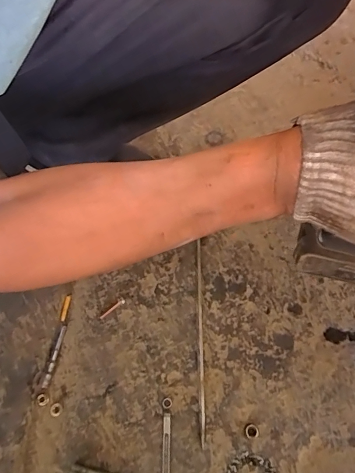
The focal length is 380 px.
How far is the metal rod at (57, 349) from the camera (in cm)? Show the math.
Edge pixels: (70, 294), (41, 393)
Physical span ≈ 14.2 cm
Span in pixels = √((70 − 41)² + (393 − 294)²) = 103 px
Distance from the camera = focal length × physical span ÷ span in pixels = 380 × 14.2 ÷ 103 = 52.4 cm
